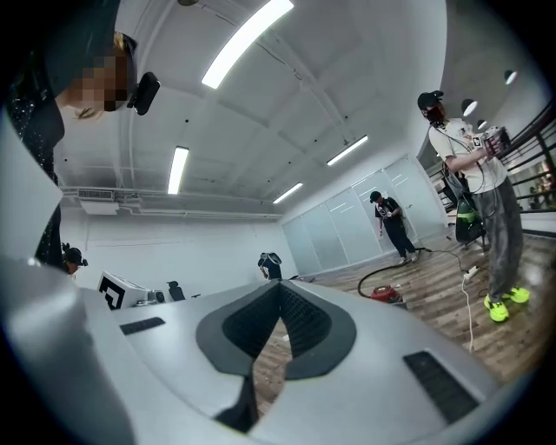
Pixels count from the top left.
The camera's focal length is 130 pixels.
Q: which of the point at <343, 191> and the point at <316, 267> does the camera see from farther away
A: The point at <316, 267>.
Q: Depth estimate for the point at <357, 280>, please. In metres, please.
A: Around 2.64 m.
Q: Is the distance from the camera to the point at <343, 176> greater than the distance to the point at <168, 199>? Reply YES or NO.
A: YES.
